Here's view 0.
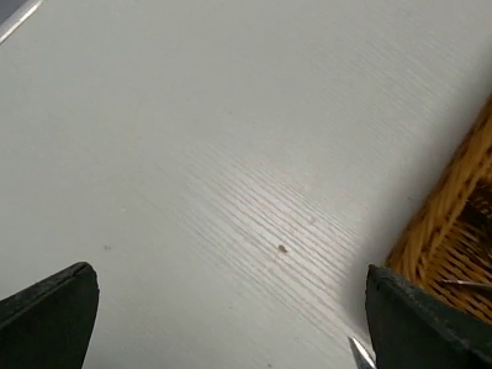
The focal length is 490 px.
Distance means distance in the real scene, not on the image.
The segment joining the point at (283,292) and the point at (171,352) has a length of nine centimetres.
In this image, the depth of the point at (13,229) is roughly thirty-two centimetres.
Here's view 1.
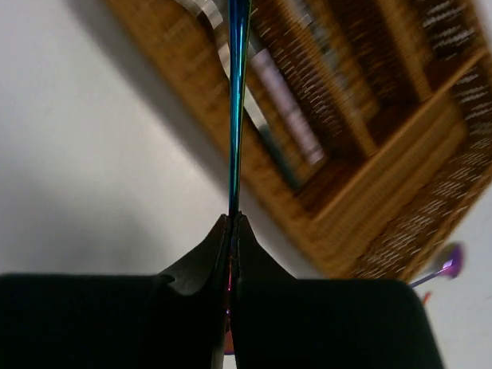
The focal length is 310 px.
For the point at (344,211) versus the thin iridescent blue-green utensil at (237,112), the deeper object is the point at (344,211).
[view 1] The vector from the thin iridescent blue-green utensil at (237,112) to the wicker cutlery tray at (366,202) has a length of twenty-seven centimetres.
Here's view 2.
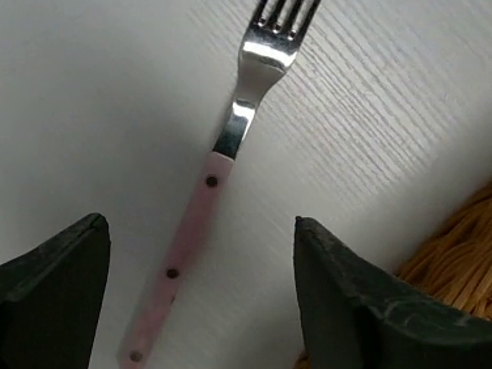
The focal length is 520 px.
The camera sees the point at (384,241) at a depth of twenty-four centimetres.
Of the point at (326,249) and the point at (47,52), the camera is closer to the point at (326,249).
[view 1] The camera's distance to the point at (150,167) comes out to twenty-six centimetres.
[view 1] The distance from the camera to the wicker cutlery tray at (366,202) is thirty-five centimetres.
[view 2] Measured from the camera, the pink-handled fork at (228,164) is twenty-three centimetres away.
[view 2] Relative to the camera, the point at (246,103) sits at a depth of twenty-three centimetres.
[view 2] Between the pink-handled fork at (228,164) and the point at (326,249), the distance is twelve centimetres.
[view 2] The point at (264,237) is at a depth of twenty-four centimetres.
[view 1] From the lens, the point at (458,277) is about forty-three centimetres away.
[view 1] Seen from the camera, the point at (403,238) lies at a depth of thirty-four centimetres.
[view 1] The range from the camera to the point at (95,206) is twenty-five centimetres.
